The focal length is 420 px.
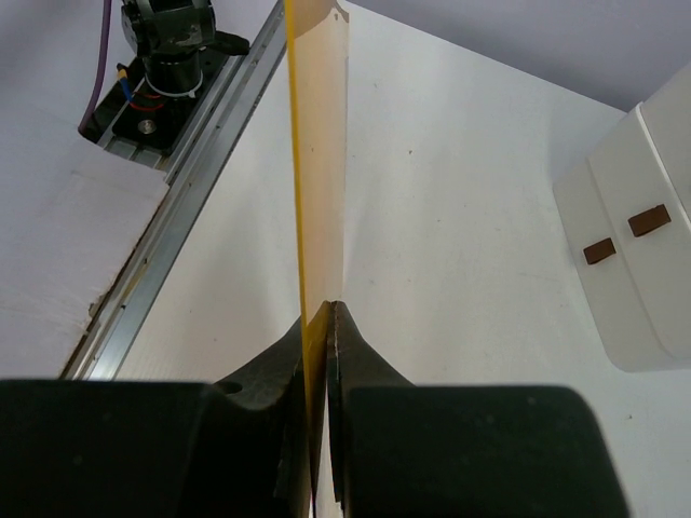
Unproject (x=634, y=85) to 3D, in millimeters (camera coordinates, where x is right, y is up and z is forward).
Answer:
(477, 297, 691)

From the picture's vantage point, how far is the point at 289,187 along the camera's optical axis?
504 mm

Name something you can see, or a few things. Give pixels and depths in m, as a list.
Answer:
- metal rail [184,205]: 0.471 m

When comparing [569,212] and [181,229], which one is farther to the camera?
[569,212]

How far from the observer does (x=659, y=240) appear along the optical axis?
1.405ft

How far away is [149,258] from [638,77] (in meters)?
0.78

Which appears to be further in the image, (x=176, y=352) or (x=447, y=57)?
(x=447, y=57)

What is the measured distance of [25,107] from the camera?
47.3 centimetres

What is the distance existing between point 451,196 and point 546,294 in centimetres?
16.8

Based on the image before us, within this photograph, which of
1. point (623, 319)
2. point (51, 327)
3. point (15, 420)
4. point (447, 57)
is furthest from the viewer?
point (447, 57)

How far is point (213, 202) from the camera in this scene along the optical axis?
1.547ft

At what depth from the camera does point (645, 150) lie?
0.44 m

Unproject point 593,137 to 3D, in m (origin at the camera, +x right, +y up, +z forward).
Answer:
(0.386, 0.200, 0.654)

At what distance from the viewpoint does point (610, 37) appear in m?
0.64

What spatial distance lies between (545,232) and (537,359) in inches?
6.94

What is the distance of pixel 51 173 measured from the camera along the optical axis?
0.45 metres

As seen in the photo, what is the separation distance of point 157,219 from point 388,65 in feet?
1.32

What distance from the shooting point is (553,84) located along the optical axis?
69.0cm
